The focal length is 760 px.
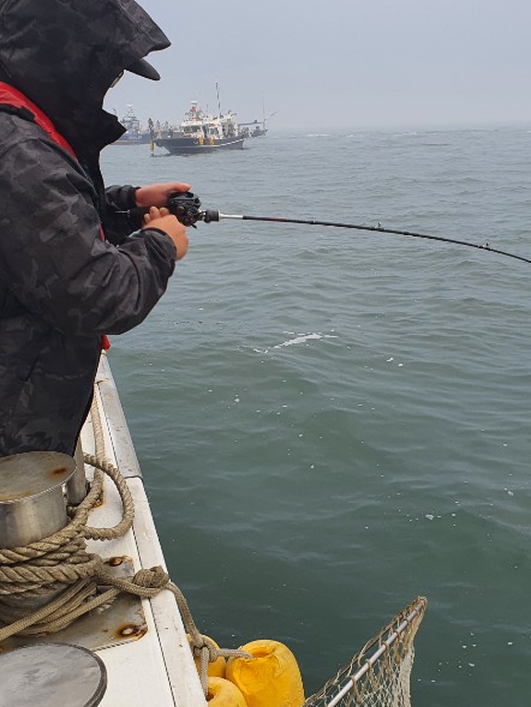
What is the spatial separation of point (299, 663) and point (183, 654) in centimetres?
277

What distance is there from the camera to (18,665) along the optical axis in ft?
5.25

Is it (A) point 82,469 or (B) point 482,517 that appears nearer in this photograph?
(A) point 82,469

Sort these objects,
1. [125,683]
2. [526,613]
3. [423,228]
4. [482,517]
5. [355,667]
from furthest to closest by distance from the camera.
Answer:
[423,228] > [482,517] > [526,613] > [355,667] > [125,683]

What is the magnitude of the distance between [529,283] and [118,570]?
13540 mm

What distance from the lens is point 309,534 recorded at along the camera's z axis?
242 inches

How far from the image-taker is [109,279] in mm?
1955

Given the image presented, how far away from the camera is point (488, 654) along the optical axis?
4803 mm

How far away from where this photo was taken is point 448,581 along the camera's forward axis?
18.1 feet

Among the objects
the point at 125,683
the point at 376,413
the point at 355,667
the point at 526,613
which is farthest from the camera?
the point at 376,413

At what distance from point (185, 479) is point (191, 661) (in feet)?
16.8

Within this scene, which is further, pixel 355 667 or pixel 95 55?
pixel 355 667

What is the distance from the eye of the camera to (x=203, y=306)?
1452 cm

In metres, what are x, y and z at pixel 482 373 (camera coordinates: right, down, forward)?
(2.79, 0.26, 9.68)

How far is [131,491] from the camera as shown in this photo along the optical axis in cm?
307

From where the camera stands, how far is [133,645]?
2.16 m

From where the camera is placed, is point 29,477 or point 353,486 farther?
point 353,486

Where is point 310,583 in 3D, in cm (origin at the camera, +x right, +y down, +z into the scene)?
(32, 162, 550)

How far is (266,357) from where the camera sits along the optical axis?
1067 cm

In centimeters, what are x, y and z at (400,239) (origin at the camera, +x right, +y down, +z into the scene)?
(400, -338, 2204)

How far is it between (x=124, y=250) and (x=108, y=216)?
788 mm

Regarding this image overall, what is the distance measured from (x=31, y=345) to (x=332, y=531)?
4432 mm

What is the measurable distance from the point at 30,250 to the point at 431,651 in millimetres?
3979
